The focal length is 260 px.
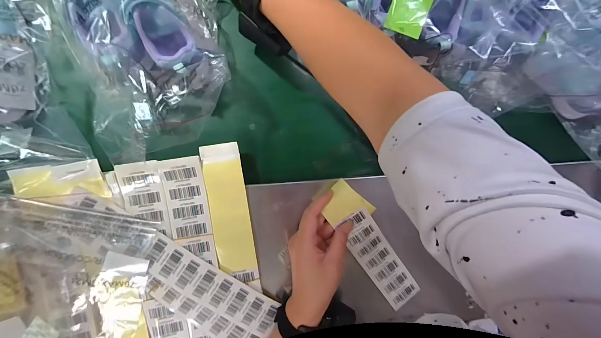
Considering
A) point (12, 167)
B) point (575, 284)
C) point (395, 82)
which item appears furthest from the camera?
point (12, 167)

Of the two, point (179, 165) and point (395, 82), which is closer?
point (395, 82)

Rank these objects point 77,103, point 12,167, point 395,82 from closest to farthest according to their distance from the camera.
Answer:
point 395,82, point 12,167, point 77,103

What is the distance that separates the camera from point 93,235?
32.1cm

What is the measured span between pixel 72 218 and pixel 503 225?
1.390 ft

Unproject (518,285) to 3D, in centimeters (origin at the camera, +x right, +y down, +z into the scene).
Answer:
(12.5, 6.7, 14.6)

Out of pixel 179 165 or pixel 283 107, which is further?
pixel 283 107

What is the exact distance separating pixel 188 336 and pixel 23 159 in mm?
300

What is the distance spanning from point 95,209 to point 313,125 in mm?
309

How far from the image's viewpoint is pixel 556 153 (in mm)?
467

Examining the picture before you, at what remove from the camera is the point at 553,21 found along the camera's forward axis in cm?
36.5

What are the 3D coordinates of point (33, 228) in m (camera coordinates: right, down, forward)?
(-0.325, 0.072, 0.311)

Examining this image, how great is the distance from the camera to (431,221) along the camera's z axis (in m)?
0.18

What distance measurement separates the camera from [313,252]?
1.018ft

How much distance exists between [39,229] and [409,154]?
1.407 feet

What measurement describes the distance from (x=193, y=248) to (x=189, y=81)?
0.707 ft

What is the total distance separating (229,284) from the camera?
1.139 ft

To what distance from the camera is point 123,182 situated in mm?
326

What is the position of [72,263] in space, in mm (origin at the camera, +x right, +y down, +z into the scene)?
(-286, 119, 320)

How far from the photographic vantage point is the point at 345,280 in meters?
0.41

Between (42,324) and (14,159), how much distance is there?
0.683ft

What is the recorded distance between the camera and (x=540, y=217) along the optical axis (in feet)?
0.48
